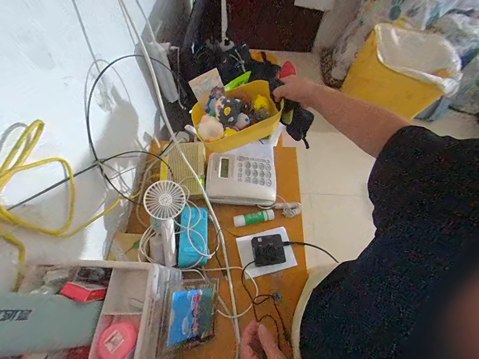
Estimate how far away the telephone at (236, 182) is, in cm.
63.0
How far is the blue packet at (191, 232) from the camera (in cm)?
53.1
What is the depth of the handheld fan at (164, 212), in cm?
51.1
